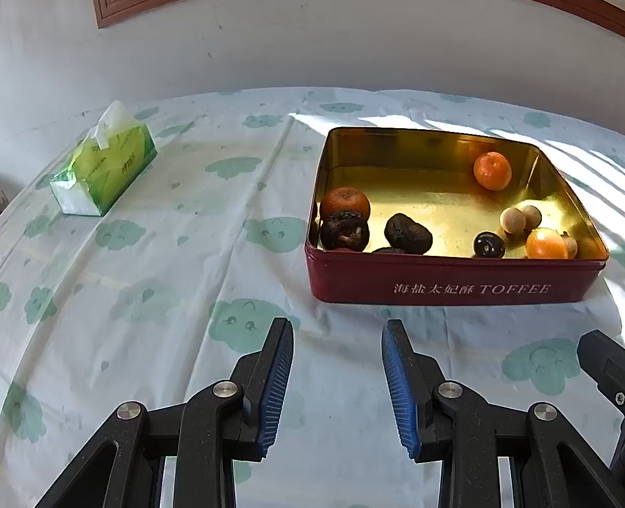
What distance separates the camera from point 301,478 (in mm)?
152

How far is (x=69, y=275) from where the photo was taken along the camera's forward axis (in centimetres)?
26.9

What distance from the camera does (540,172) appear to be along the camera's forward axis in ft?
0.93

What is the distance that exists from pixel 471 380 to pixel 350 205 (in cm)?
16.0

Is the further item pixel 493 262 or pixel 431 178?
pixel 431 178

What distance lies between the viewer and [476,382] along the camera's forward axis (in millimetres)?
178

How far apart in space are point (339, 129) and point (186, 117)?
0.33m

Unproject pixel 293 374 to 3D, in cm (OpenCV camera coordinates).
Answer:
(-1.3, 7.6, 19.8)

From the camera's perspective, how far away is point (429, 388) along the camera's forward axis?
0.260 ft

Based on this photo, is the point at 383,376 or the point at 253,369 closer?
the point at 253,369

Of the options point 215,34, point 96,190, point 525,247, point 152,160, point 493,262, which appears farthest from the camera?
point 215,34

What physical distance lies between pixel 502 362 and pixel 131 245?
1.105 feet

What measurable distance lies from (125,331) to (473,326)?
0.26m

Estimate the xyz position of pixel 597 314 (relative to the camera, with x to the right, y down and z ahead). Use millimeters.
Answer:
(236, 54, 191)

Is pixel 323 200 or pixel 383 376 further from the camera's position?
pixel 323 200

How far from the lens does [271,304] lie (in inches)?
9.30

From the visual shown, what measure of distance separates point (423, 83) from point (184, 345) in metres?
0.65

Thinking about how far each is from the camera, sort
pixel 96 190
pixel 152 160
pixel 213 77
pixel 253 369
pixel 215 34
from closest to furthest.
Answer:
pixel 253 369
pixel 96 190
pixel 152 160
pixel 215 34
pixel 213 77

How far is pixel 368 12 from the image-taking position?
1.678 feet

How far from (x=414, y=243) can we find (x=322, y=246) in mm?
69

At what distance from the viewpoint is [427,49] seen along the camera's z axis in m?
0.54

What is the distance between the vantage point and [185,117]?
501mm

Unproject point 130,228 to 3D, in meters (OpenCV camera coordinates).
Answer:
(-0.195, -0.026, 0.310)
